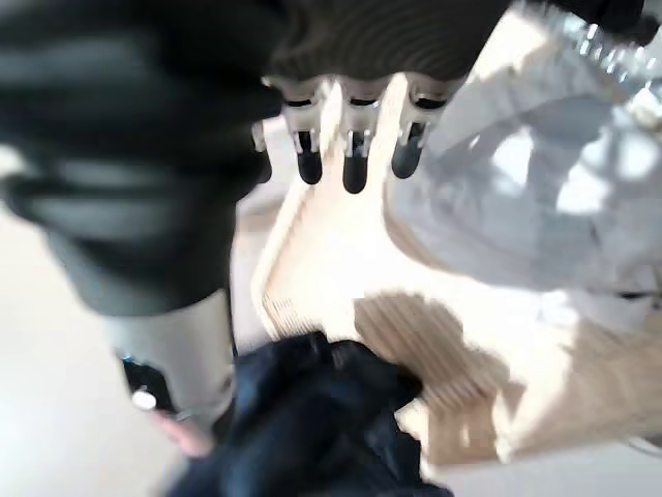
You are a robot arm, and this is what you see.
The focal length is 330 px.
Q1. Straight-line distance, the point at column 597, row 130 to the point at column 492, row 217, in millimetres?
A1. 85

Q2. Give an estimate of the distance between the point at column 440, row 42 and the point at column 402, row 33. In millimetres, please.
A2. 11

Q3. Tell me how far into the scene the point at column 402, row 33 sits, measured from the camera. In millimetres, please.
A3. 65

